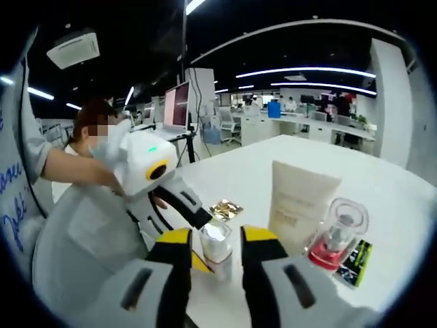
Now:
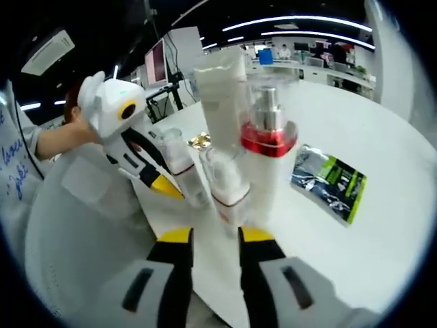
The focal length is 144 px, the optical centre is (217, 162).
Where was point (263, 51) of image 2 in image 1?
[271, 103]
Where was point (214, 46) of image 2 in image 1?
[225, 91]
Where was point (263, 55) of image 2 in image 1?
[272, 107]
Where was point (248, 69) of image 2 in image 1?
[257, 122]
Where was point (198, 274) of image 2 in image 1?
out of view
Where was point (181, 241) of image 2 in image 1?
on the gripper
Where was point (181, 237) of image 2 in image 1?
on the gripper
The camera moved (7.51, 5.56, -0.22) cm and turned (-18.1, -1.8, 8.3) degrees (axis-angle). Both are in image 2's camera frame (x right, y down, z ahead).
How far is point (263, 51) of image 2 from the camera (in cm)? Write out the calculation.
Same point in image 1: (271, 103)
Lens distortion: too large to triangulate
Depth ≈ 207.0 cm
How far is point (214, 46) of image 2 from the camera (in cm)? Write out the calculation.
Same point in image 1: (225, 91)
Lens distortion: too large to triangulate
Depth ≈ 404.9 cm
